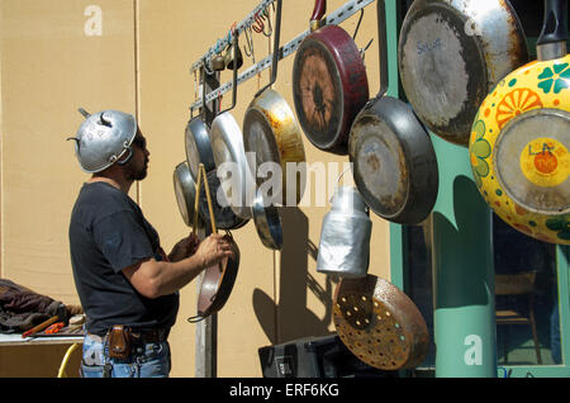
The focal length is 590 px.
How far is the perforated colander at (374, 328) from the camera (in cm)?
182.0
